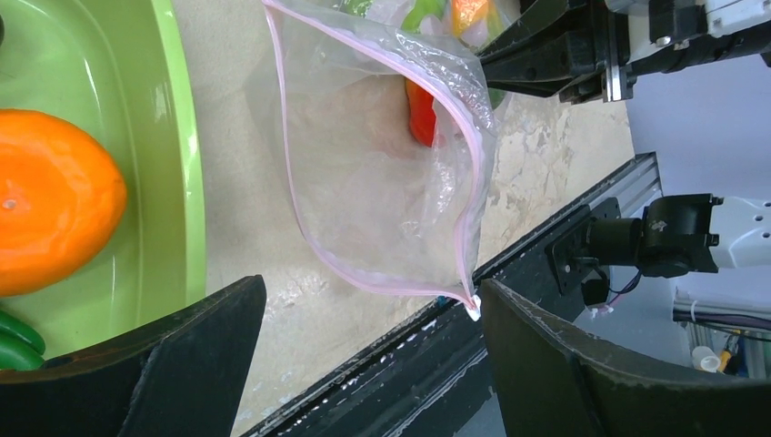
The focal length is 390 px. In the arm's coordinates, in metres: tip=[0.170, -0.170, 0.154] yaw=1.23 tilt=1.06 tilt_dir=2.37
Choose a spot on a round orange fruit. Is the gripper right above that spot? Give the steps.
Round orange fruit: at (63, 186)
Where the gripper would land: (248, 269)
Error right in the image ≈ -0.098 m
Error up in the image ≈ 0.039 m
Image right, in the arm's axes = (cos(yaw), sin(yaw)) = (cos(1.23), sin(1.23)) = (0.334, 0.942)
Image up, in the arm's axes = (-sin(yaw), cos(yaw)) = (-0.942, 0.334)
Move = error right · image right + error up · image up = -0.098 · (0.334, 0.942) + 0.039 · (-0.942, 0.334) = (-0.069, -0.079) m
Goal = tip + move = (0.170, -0.170) + (-0.069, -0.079) = (0.101, -0.249) m
Distance to move = √((-0.069)² + (-0.079)²) = 0.105 m
Lined up (within 0.02 m)? 0.105 ≥ 0.02, so no
